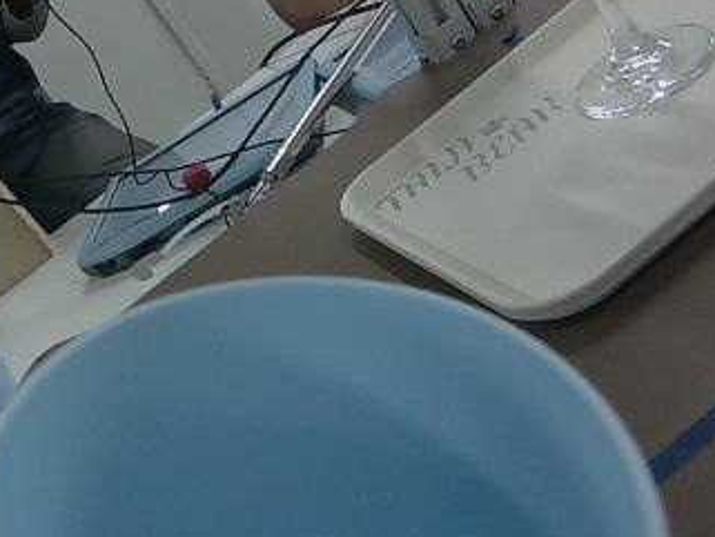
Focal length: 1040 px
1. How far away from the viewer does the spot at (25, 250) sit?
I'd say 121.7 cm.
